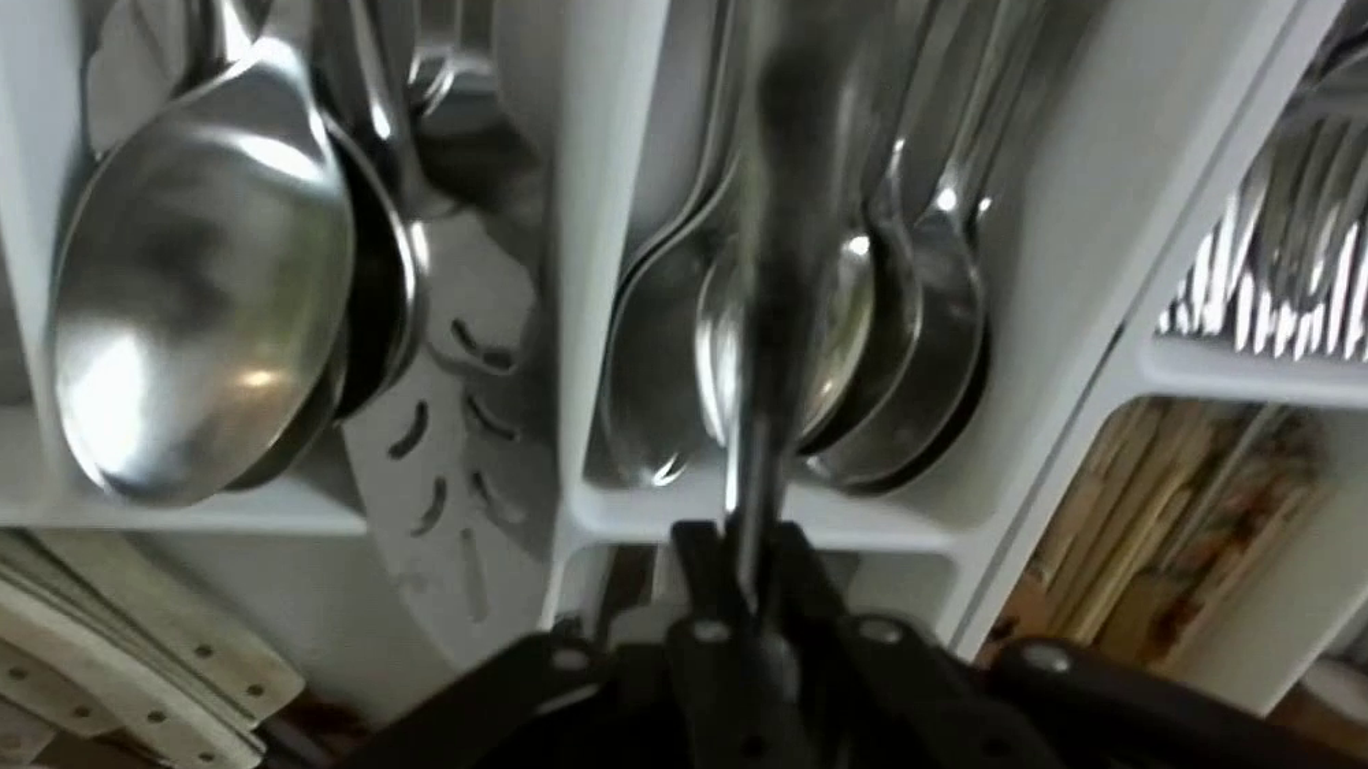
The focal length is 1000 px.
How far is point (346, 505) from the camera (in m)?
0.245
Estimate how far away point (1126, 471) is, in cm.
29.6
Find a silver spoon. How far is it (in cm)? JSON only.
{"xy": [787, 227], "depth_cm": 14.4}
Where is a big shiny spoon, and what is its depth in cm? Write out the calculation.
Pixel: (201, 275)
Opposite edges: (172, 506), (235, 61)
Size in pixels = sqrt((235 - 172)**2 + (506 - 61)**2) = 449 px
Actual size ~ 9.1 cm
Depth = focal length * actual size / size in pixels = 1000 * 9.1 / 449 = 20.3 cm
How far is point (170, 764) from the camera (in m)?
0.341
